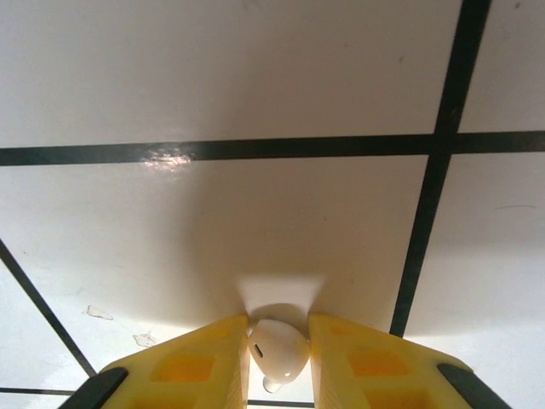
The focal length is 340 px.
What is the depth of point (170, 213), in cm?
7.2
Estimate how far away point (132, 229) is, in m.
0.076
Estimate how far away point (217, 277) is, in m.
0.083
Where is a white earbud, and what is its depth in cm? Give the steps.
Pixel: (276, 348)
Opposite edges: (268, 320), (292, 380)
Size in pixels = sqrt((292 - 268)^2 + (380 - 320)^2) = 65 px
Real size: about 1.7 cm
Depth = focal length * real size / size in pixels = 340 * 1.7 / 65 = 8.9 cm
